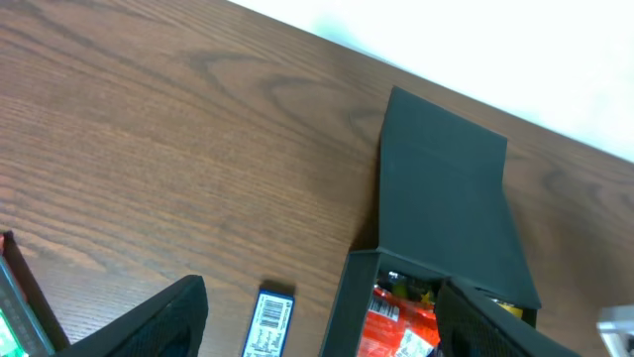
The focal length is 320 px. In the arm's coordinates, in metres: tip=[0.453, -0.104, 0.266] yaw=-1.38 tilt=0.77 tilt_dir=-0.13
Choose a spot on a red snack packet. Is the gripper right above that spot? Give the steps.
Red snack packet: at (399, 333)
Where the gripper would land: (243, 271)
Error right in the picture ≈ 0.148 m
Error up in the picture ≈ -0.056 m
Picture right, in the arm's axes = (cos(yaw), sin(yaw)) = (cos(-1.38), sin(-1.38)) = (0.190, -0.982)
Picture up, in the arm's axes = (-sin(yaw), cos(yaw)) = (0.982, 0.190)
Move = error right × picture right + error up × picture up = 0.148 × (0.190, -0.982) + (-0.056) × (0.982, 0.190) = (-0.027, -0.156) m
Target = tip + move = (0.453, -0.104) + (-0.027, -0.156) = (0.426, -0.260) m
Length of the move = √((-0.027)² + (-0.156)²) = 0.158 m
Lined up (within 0.02 m)? 0.158 ≥ 0.02, so no
